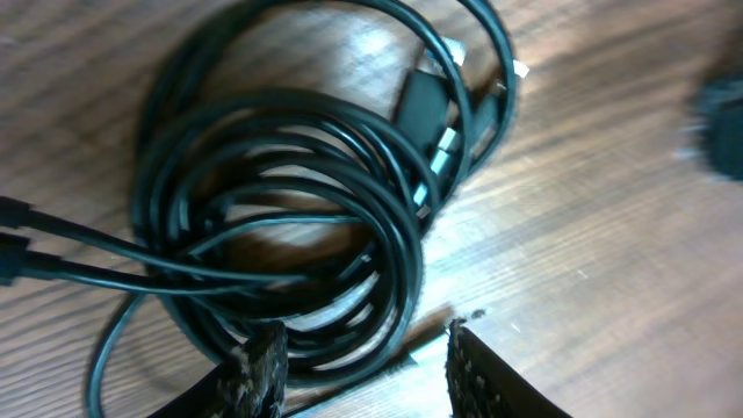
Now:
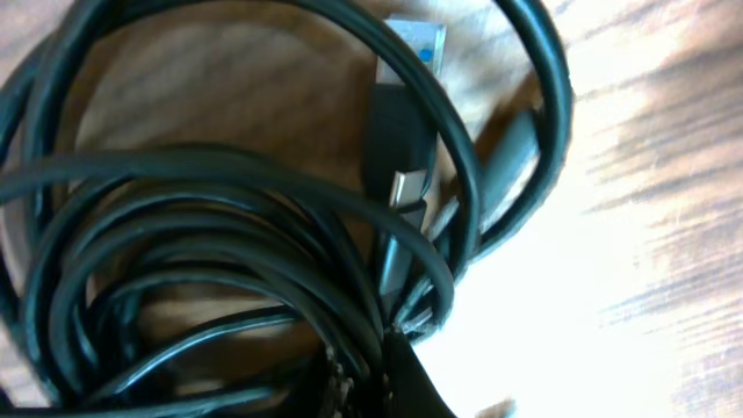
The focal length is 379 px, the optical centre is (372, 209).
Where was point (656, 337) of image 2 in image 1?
[553, 251]
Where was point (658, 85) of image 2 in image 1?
[541, 75]
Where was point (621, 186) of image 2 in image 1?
[523, 143]
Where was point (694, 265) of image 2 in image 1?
[574, 197]
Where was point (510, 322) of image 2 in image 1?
[454, 243]
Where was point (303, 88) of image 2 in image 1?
[312, 78]
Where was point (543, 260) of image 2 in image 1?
[475, 197]
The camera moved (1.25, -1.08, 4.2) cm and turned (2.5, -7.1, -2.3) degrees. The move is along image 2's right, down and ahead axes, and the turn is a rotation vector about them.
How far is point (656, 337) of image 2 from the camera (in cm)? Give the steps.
In image 1: (553, 251)
Lens distortion: small
Without the rotation = (553, 251) rotated by (-2.5, 7.1, 2.3) degrees = (614, 280)
Disparity in y = 280 − 337 = -57 px
Pixels from centre = 280 − 209 = 71 px
Depth = (focal length × move down − pixels from centre × move ahead) / disparity = (379 × (-1.08) − 71 × 4.2) / (-57) = (-409.32 − 298.2) / (-57) = -707.52 / (-57) = 12.4 cm
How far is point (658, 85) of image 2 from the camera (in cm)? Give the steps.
In image 1: (541, 75)
Lens distortion: small
Without the rotation = (541, 75) rotated by (-2.5, 7.1, 2.3) degrees = (603, 93)
Disparity in x = 603 − 658 = -55 px
Pixels from centre = 603 − 372 = 231 px
Depth = (focal length × move right − pixels from centre × move ahead) / disparity = (379 × 1.25 − 231 × 4.2) / (-55) = (473.75 − 970.2) / (-55) = -496.45 / (-55) = 9.0 cm
